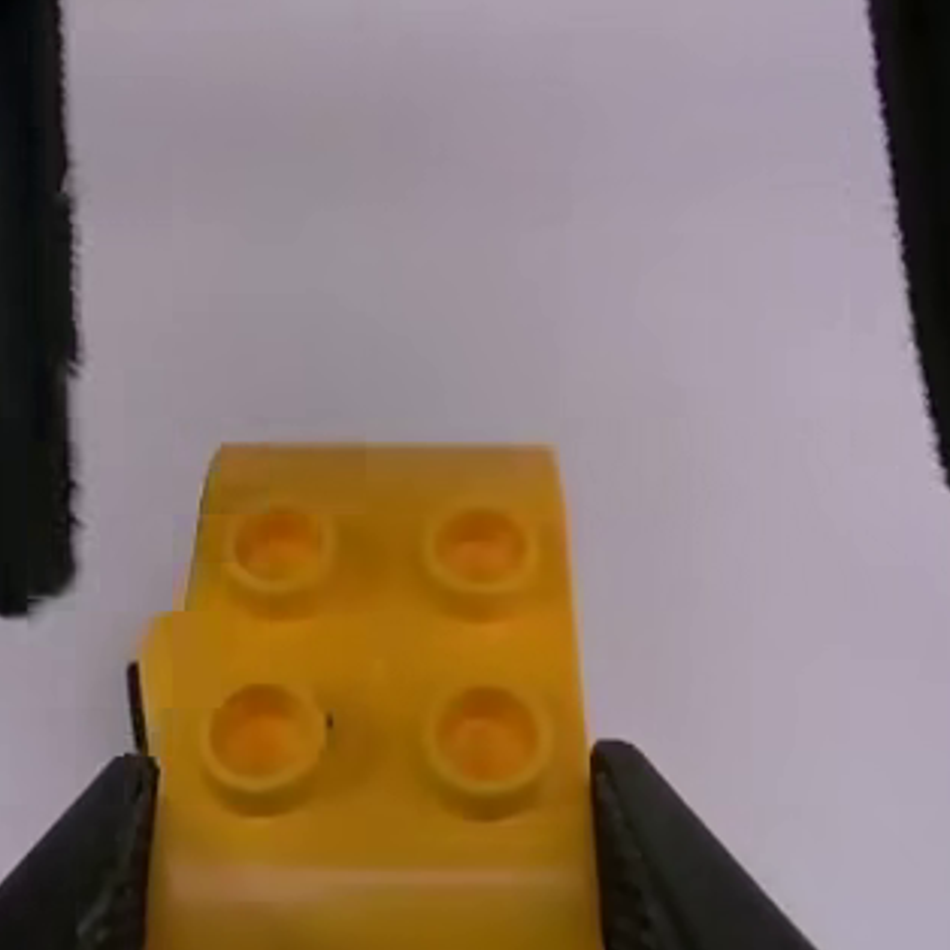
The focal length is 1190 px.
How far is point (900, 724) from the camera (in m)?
0.30
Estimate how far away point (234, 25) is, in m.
0.42
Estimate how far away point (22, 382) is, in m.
0.09
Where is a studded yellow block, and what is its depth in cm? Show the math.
Location: (376, 927)
Opposite edges: (161, 771), (585, 771)
Span in the image = 585 − 161 = 424 px
Physical span ≈ 3.0 cm
Distance from the camera = focal length × physical span ÷ span in the image = 1190 × 3.0 ÷ 424 = 8.4 cm
